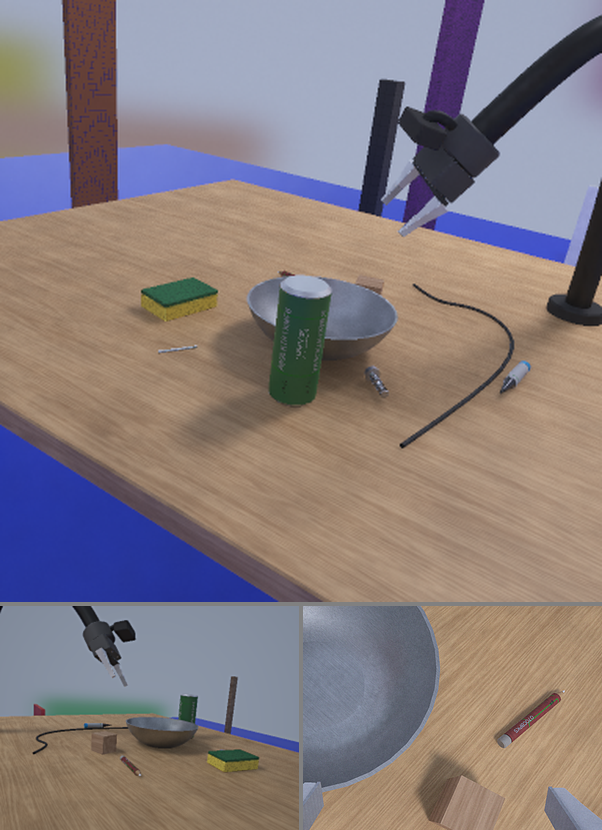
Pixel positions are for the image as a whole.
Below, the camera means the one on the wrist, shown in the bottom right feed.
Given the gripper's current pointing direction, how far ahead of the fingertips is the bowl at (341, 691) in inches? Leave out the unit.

6.6

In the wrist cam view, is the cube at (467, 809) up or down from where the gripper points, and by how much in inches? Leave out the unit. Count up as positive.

-3.0

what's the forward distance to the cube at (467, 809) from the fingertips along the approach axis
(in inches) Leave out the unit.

4.0

